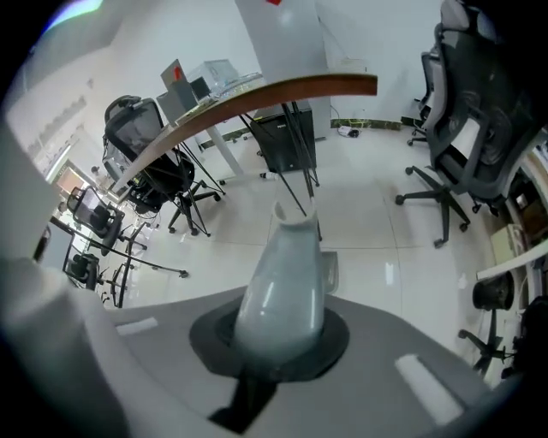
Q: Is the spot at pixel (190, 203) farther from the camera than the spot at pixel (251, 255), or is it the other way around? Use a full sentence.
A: Of the pair the spot at pixel (190, 203) and the spot at pixel (251, 255), the one farther out is the spot at pixel (190, 203).
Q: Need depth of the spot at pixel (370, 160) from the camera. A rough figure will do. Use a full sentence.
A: In this image, the depth of the spot at pixel (370, 160) is roughly 97 centimeters.
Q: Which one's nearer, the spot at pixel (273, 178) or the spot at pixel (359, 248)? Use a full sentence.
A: Of the spot at pixel (273, 178) and the spot at pixel (359, 248), the camera is closer to the spot at pixel (359, 248).
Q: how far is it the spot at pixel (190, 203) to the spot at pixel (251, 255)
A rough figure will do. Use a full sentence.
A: distance from the spot at pixel (190, 203) to the spot at pixel (251, 255) is roughly 84 centimeters
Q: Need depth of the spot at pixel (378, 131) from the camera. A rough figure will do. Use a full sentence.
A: The range from the camera to the spot at pixel (378, 131) is 116 centimeters.
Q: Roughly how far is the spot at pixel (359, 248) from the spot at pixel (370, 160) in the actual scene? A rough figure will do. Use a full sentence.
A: The direct distance between the spot at pixel (359, 248) and the spot at pixel (370, 160) works out to 87 centimeters.
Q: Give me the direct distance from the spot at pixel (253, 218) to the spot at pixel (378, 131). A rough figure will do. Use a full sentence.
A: The straight-line distance between the spot at pixel (253, 218) and the spot at pixel (378, 131) is 184 centimeters.
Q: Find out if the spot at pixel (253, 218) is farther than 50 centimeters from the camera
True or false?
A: true
